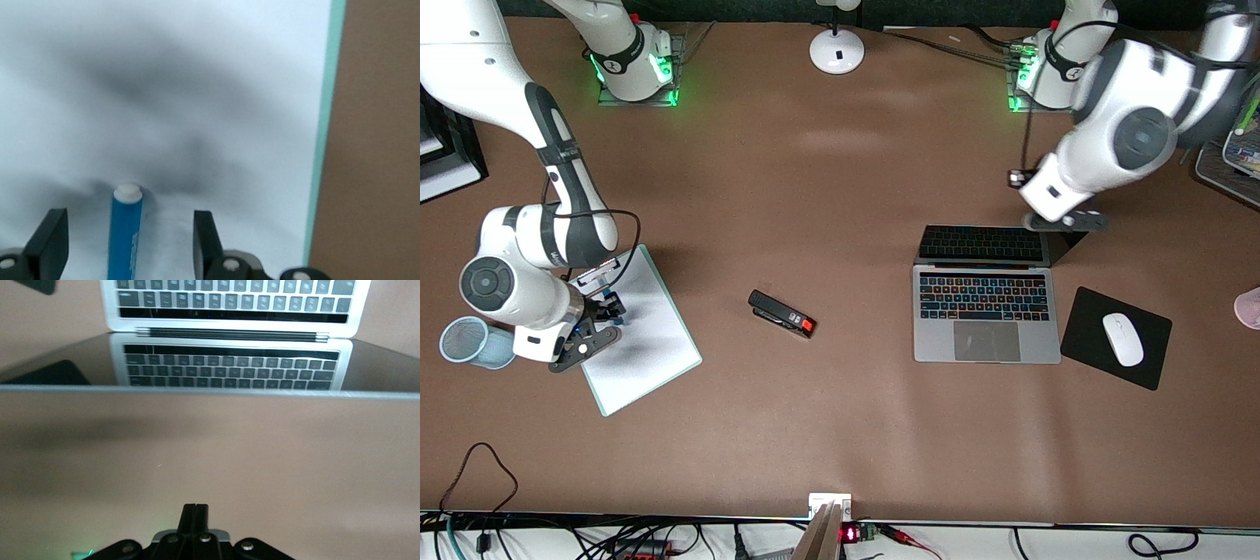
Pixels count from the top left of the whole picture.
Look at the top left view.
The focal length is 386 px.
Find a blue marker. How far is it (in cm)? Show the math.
Pixel: (123, 250)
Opposite edges: (108, 255), (136, 257)
Size in pixels = √((136 − 108)² + (257 − 255)²) = 28 px
True size ≈ 1.5 cm
Distance = focal length × true size ÷ size in pixels = 386 × 1.5 ÷ 28 = 20.7 cm
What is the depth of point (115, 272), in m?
0.21
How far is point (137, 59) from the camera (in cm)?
19.6
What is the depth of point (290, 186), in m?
0.21
